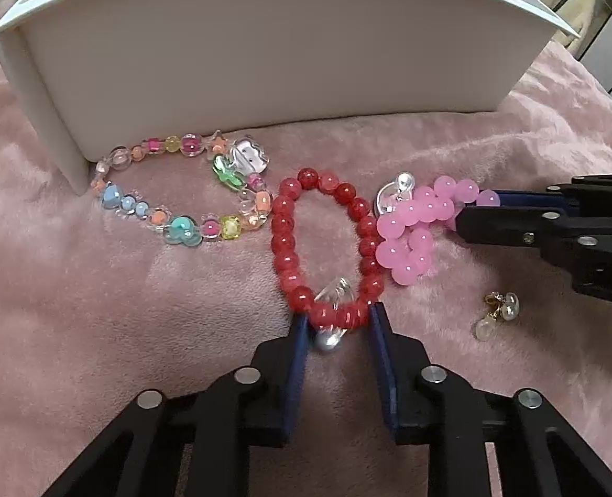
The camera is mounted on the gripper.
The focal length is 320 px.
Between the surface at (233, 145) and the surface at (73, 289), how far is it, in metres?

0.096 m

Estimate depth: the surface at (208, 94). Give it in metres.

0.126 m

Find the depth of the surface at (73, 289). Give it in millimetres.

101 mm

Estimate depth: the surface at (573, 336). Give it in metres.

0.119 m

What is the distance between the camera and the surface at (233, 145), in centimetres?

14.5 cm

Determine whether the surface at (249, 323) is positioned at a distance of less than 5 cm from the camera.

no

